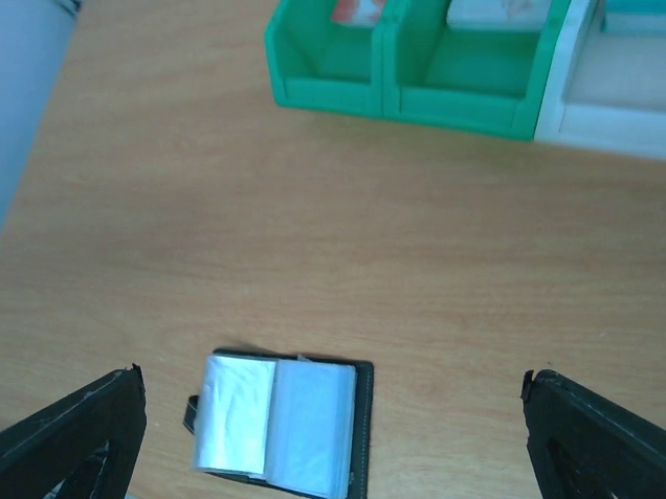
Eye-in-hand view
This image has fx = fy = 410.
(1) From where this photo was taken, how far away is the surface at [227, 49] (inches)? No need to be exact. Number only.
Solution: 20
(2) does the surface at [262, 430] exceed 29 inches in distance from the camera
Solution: no
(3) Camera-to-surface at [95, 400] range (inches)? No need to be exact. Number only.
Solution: 3
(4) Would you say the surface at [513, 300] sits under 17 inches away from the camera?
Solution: yes
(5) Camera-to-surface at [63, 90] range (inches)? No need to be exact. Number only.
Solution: 25
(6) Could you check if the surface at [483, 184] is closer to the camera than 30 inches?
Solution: yes
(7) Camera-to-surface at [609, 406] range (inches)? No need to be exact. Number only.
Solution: 3
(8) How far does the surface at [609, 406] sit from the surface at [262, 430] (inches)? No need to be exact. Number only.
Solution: 12
